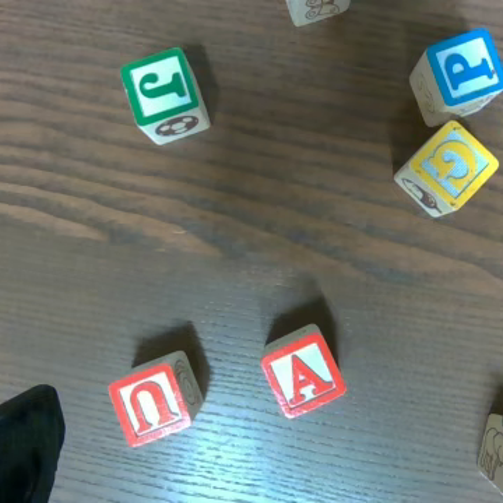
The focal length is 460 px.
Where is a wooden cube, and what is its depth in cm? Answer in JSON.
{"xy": [157, 396], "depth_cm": 19.9}
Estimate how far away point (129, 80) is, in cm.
20.4
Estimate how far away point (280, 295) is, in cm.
23.0
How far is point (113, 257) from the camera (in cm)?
23.2
